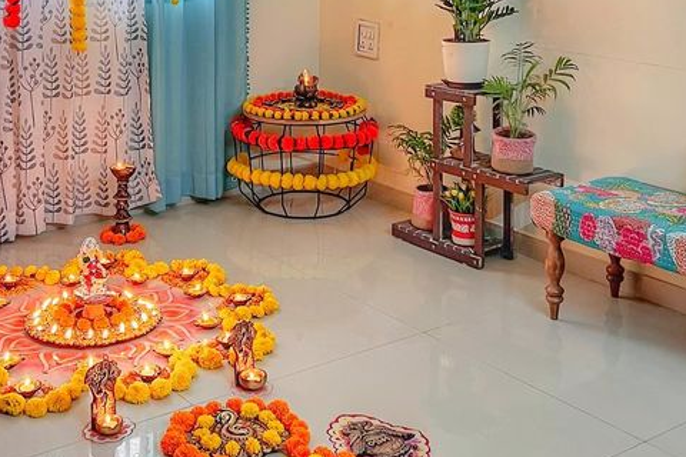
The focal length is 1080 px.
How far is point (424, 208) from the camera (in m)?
4.891
